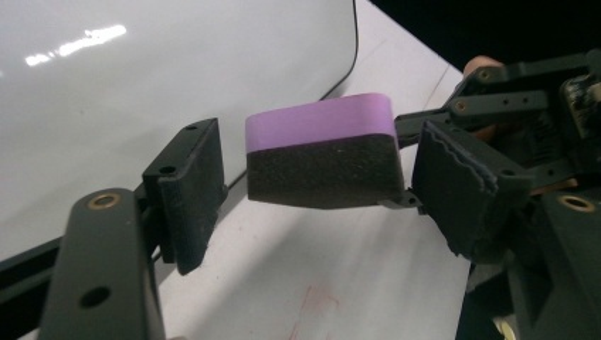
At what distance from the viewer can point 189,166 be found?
0.08 metres

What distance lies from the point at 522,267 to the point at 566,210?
17mm

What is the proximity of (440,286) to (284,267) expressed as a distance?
0.14 m

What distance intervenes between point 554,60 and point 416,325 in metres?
0.19

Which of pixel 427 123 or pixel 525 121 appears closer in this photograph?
pixel 427 123

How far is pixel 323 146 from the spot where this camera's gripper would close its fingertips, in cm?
0.6

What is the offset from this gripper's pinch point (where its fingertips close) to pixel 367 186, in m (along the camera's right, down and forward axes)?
(0.020, 0.011, 0.006)

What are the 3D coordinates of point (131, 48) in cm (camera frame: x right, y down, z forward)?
(-7.1, -5.1, 12.8)

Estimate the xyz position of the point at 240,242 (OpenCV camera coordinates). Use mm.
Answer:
(-40, 48, 204)

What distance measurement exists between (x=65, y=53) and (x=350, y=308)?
208 millimetres

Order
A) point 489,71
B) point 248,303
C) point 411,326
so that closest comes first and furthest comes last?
point 489,71 → point 248,303 → point 411,326

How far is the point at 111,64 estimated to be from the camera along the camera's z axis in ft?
0.40

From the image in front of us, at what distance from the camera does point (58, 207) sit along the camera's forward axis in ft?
0.38

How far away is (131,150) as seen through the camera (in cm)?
13.5

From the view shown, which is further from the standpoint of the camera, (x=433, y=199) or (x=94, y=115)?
(x=94, y=115)

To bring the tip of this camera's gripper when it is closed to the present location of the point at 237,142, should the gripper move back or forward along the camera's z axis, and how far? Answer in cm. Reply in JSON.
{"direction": "forward", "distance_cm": 8.0}

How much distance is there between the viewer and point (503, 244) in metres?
0.08

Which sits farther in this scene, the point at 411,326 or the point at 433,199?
the point at 411,326

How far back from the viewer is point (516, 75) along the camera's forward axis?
0.16 meters

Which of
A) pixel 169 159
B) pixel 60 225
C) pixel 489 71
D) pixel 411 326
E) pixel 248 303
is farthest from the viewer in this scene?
pixel 411 326

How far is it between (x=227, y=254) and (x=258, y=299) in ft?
0.11

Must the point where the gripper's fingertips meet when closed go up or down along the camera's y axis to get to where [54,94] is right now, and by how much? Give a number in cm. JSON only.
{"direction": "up", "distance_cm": 2.2}

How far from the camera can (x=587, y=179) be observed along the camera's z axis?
0.484ft

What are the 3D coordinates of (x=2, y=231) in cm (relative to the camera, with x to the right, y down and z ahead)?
(-10.4, 2.1, 10.6)

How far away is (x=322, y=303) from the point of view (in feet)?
0.67

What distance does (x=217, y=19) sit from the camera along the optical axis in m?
0.16

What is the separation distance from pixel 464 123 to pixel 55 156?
18.3 centimetres
